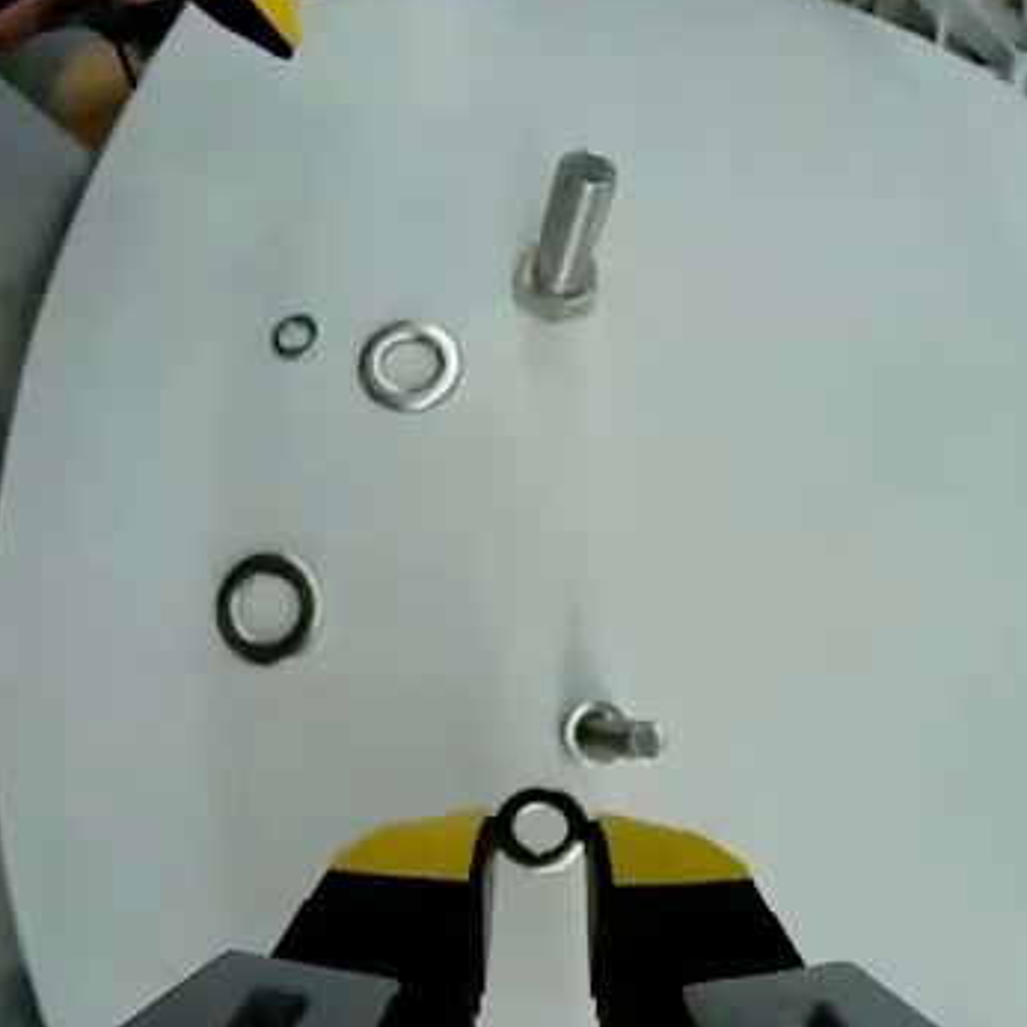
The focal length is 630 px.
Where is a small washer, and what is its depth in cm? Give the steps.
Location: (411, 399)
Opposite edges: (360, 366), (458, 366)
Size in the image = 458 − 360 = 98 px
Real size ≈ 3.5 cm
Depth = focal length × real size ÷ size in the image = 630 × 3.5 ÷ 98 = 22.5 cm
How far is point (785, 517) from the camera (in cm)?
21.8
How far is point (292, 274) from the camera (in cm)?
22.2
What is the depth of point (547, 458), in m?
0.21
